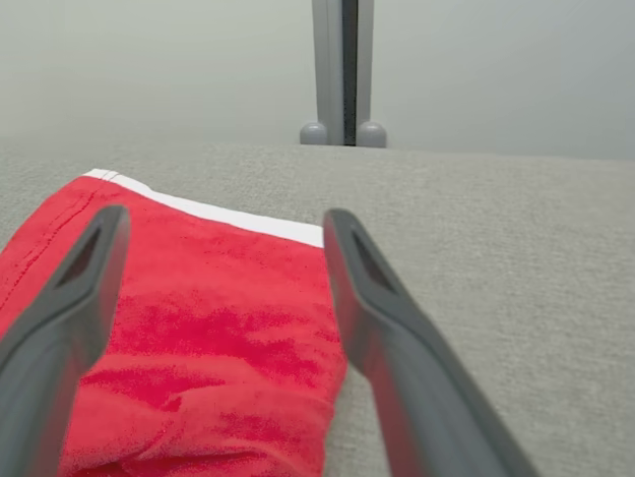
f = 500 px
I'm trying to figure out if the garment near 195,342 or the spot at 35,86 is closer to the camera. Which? garment near 195,342
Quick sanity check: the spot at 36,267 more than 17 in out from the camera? no
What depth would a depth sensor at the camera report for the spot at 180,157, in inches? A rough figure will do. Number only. 15
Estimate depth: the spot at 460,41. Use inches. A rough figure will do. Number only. 24
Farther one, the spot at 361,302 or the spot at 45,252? spot at 45,252
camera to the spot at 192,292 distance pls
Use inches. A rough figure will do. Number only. 8
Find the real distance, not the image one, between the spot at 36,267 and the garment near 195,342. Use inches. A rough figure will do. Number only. 3
